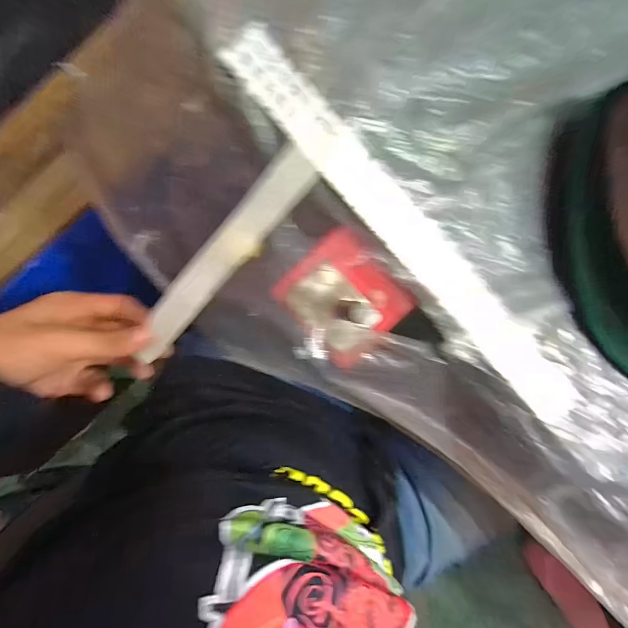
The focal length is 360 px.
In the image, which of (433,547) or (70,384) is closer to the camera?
(70,384)

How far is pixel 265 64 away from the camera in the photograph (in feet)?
0.720

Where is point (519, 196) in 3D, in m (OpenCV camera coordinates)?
(0.138, -0.079, 0.243)

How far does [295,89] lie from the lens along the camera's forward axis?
222 millimetres

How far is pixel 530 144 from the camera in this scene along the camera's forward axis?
0.236 m

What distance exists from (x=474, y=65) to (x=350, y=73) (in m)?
0.080

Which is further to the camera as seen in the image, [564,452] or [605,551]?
[605,551]

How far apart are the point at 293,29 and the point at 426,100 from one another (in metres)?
0.092

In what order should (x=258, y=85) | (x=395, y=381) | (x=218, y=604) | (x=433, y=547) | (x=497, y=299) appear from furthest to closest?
(x=433, y=547), (x=395, y=381), (x=497, y=299), (x=258, y=85), (x=218, y=604)

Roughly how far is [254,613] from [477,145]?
0.976 feet

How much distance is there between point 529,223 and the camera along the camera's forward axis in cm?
24.5

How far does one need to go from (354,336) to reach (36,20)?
2.122ft

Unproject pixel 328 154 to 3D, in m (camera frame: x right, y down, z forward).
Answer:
(0.009, -0.101, 0.229)

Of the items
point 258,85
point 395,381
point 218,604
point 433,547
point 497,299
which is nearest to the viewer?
point 218,604

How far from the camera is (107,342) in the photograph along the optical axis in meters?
0.262

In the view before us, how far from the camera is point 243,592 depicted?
0.620 ft

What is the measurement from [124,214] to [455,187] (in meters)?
0.269

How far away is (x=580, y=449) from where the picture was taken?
0.259 m

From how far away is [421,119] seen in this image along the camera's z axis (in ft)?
0.752

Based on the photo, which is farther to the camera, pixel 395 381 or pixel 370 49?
pixel 395 381

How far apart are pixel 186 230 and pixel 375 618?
315 mm

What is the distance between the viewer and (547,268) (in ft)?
0.814

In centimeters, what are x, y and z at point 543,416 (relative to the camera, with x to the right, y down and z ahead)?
(16.4, 7.4, 26.0)
